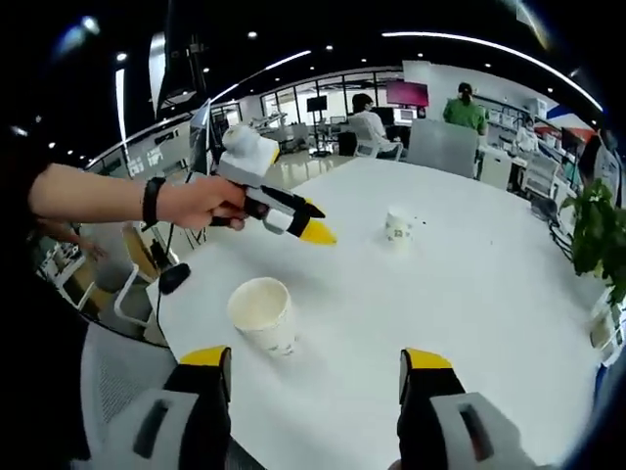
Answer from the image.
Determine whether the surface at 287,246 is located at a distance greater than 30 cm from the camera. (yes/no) Yes
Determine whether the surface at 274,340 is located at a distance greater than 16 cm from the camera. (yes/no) Yes
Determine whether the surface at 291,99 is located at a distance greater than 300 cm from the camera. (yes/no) Yes
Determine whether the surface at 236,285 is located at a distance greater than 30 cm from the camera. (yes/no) Yes
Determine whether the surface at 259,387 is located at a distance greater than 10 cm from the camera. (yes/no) Yes
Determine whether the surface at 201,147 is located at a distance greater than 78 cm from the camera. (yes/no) No
